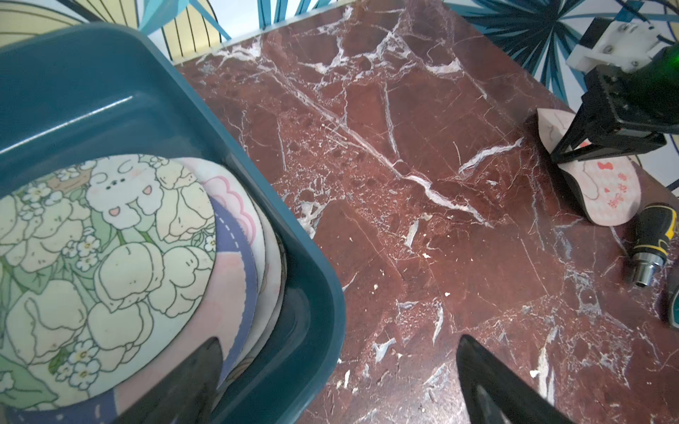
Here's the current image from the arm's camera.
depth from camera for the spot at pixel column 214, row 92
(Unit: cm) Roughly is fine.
Roughly 30 cm
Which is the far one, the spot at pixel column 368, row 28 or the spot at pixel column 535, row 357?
The spot at pixel column 368, row 28
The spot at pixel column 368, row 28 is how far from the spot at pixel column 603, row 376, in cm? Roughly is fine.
Roughly 50 cm
